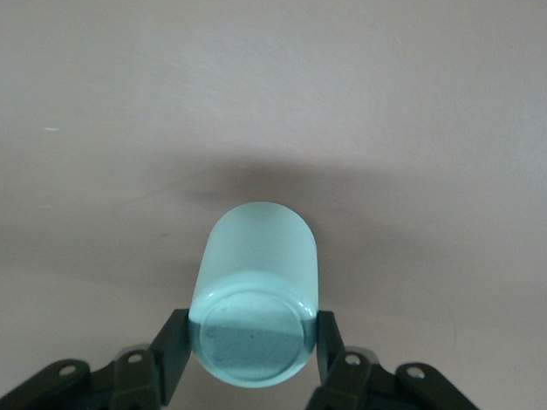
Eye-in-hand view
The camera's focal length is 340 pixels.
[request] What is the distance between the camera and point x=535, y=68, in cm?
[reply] Looks like 23.5 cm.
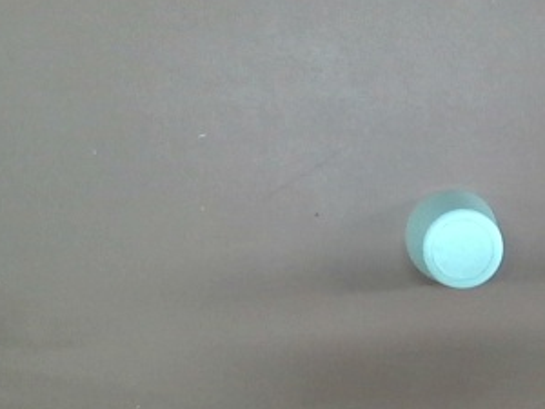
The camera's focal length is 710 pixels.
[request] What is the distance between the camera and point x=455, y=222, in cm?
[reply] Looks like 47.6 cm.
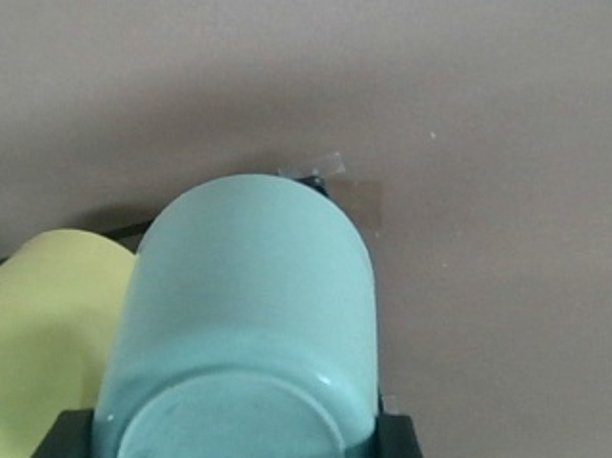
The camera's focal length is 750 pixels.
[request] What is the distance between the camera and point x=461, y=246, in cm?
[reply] Looks like 36.5 cm.
